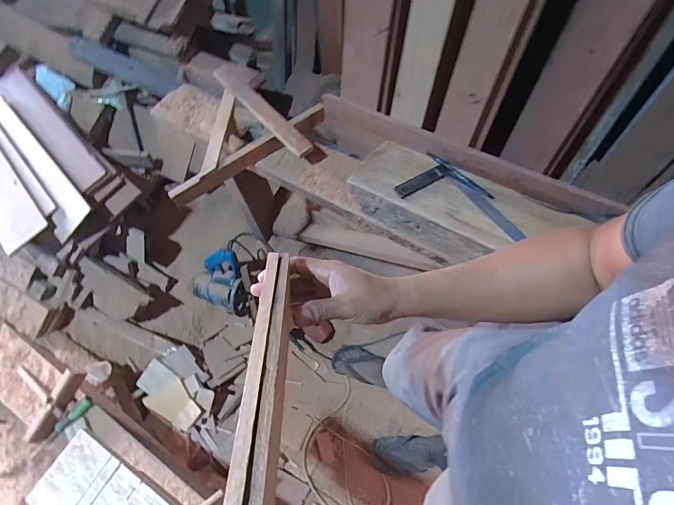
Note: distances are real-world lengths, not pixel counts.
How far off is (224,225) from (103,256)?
431 mm

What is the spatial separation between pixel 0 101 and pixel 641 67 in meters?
1.70

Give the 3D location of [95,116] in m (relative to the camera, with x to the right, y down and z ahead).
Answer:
(-0.803, -0.454, 1.201)

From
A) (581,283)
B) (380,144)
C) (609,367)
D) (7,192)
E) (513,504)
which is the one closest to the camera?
(609,367)

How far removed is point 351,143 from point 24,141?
101.2 cm

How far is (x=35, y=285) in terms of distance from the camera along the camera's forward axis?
1.08 meters

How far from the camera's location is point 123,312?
1144 mm

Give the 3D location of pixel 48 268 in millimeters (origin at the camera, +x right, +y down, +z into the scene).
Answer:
(-870, 47, 1090)

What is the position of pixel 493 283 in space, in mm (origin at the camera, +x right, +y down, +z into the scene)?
(175, 35, 401)

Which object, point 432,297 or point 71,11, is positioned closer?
point 432,297

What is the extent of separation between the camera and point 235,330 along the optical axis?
1.31 metres

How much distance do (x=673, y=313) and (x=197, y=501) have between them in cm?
103.1

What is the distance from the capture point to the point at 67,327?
44.87 inches

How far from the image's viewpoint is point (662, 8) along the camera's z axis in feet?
2.20

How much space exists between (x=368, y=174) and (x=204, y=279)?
33.39 inches

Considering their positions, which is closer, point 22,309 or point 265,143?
point 265,143

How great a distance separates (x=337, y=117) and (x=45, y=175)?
2.953 feet

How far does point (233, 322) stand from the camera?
132.7cm

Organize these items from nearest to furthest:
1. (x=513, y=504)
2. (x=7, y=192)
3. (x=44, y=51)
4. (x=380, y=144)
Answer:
(x=513, y=504) < (x=380, y=144) < (x=7, y=192) < (x=44, y=51)

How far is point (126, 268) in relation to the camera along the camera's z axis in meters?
1.26

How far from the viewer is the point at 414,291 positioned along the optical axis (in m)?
0.42

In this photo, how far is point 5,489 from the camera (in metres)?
1.15

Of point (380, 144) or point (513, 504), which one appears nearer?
point (513, 504)
